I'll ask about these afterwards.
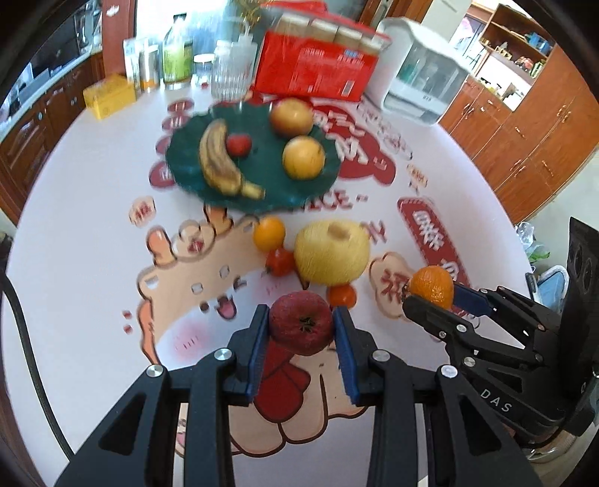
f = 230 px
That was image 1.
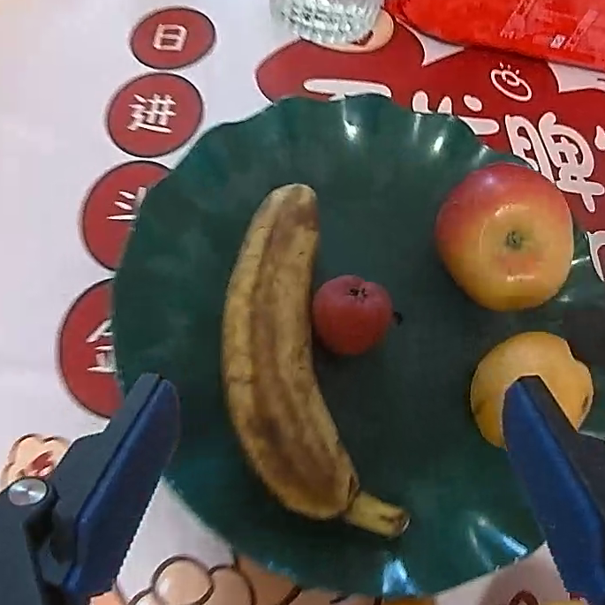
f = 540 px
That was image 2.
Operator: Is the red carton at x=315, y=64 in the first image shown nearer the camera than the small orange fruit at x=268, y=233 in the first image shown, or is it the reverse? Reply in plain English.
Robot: Between the red carton at x=315, y=64 in the first image shown and the small orange fruit at x=268, y=233 in the first image shown, the lens is nearest to the small orange fruit.
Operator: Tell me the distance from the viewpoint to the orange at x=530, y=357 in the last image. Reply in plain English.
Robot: Seen from the camera, the orange at x=530, y=357 in the last image lies at a depth of 0.207 m.
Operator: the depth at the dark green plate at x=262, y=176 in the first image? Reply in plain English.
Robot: The dark green plate at x=262, y=176 in the first image sits 0.280 m from the camera.
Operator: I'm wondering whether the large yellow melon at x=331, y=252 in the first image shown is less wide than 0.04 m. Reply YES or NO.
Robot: NO.
